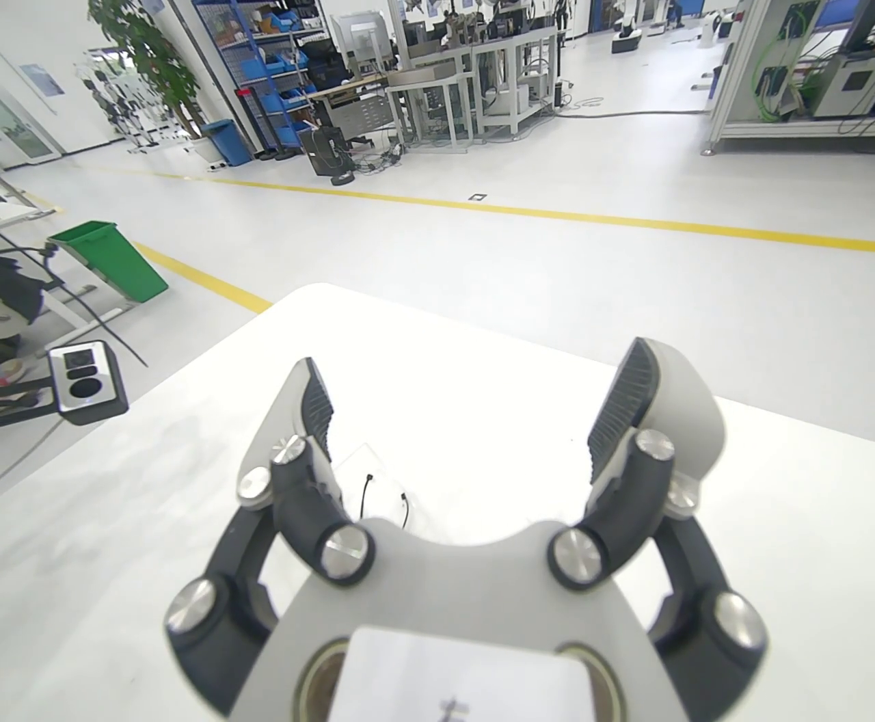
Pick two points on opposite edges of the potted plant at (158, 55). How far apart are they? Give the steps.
Physical size ≈ 52.4 cm
Endpoints: (138, 73), (172, 44)
Size in pixels = √((172 − 138)² + (73 − 44)²) = 45 px
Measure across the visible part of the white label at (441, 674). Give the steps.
Physical size ≈ 3.5 cm
Endpoints: (341, 674), (587, 674)
Size in pixels = 587 − 341 = 246 px
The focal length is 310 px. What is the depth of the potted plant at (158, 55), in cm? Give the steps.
Depth = focal length × physical size ÷ size in pixels = 310 × 52.4 ÷ 45 = 361.0 cm
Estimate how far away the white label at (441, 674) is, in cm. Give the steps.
Depth = focal length × physical size ÷ size in pixels = 310 × 3.5 ÷ 246 = 4.4 cm
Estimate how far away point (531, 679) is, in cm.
4.3
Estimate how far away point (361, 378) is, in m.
0.376
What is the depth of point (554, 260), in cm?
163.4
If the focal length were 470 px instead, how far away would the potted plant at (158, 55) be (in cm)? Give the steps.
Depth = focal length × physical size ÷ size in pixels = 470 × 52.4 ÷ 45 = 547.3 cm
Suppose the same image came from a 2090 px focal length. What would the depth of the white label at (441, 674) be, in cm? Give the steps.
Depth = focal length × physical size ÷ size in pixels = 2090 × 3.5 ÷ 246 = 29.7 cm
